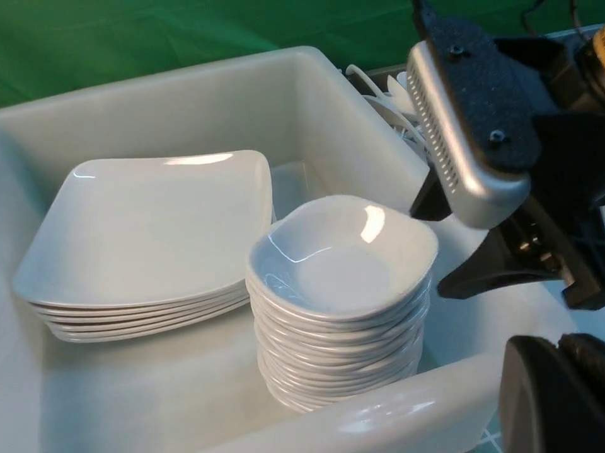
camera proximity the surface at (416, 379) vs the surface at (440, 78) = The surface at (440, 78)
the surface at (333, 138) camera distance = 0.66m
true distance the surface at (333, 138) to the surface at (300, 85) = 0.09m
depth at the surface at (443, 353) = 0.48m
